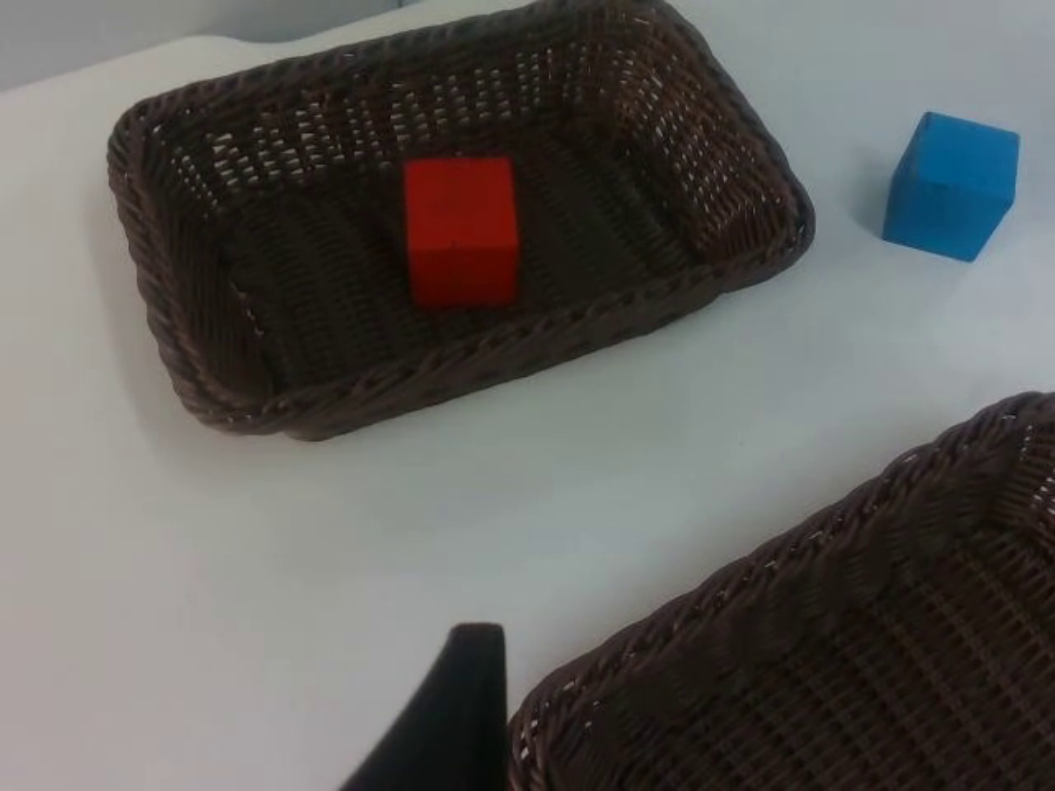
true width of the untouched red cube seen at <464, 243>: 0.05m.
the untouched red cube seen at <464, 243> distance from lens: 0.45m.
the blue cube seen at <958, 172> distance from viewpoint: 0.51m.
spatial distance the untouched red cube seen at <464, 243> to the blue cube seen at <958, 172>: 0.25m.
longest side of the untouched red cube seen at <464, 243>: 0.07m.
